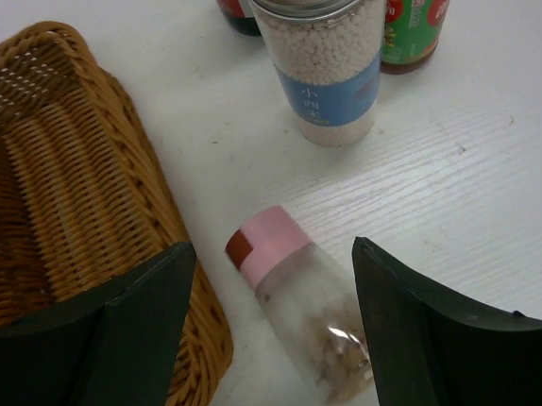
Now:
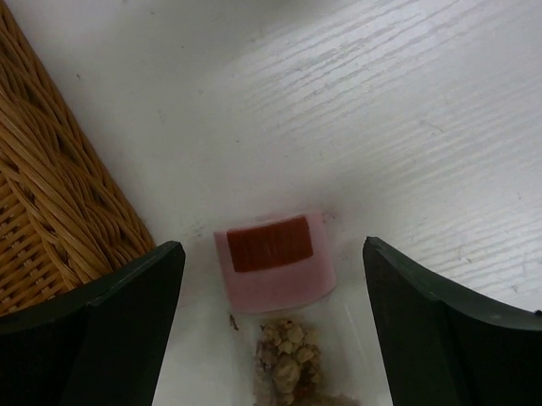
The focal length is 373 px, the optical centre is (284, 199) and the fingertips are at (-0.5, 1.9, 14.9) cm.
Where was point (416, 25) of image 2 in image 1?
[418, 182]
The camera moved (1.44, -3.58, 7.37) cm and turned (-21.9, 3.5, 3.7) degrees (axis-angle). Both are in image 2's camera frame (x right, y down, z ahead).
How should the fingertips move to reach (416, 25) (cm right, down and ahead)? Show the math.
Match in image 1: (418, 182)
Lens distortion: small
Without the rotation = (418, 182) rotated by (21.9, -3.5, -3.7) degrees = (398, 22)
Shift in x = 398 - 416 = -18 px
Pixels from centre = 398 - 284 = 114 px
Depth = (focal length · move right - pixels from centre · move ahead) / shift = (373 · 1.44 - 114 · 7.37) / (-18) = (537.12 - 840.18) / (-18) = -303.06 / (-18) = 16.8 cm
Right of the camera = (x - centre x) · depth / focal length = (416 - 284) · 16.8 / 373 = 5.9 cm
Down from the camera = (y - centre y) · depth / focal length = (25 - 199) · 16.8 / 373 = -7.8 cm
Offset = (right, down, depth) - fingertips = (5.9, -7.8, 16.8) - (-0.5, 1.9, 14.9) = (6.4, -9.7, 1.9) cm
Is that point where the fingertips would close? no
